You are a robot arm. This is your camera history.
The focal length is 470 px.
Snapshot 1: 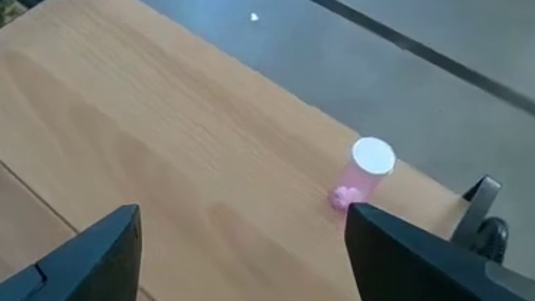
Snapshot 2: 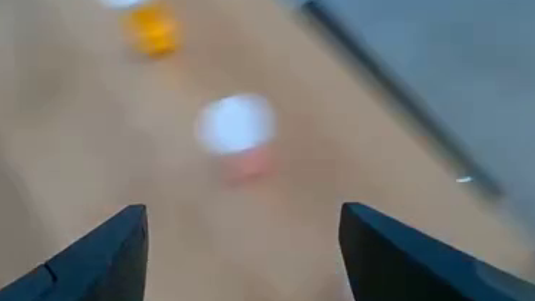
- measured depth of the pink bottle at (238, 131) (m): 0.201
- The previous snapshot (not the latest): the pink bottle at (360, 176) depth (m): 0.299
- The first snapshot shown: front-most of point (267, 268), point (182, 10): point (267, 268)
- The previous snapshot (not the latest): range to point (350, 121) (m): 1.659
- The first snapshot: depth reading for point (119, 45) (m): 0.396
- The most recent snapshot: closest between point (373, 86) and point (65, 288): point (65, 288)
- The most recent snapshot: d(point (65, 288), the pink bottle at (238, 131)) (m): 0.141
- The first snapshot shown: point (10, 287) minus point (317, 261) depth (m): -0.256
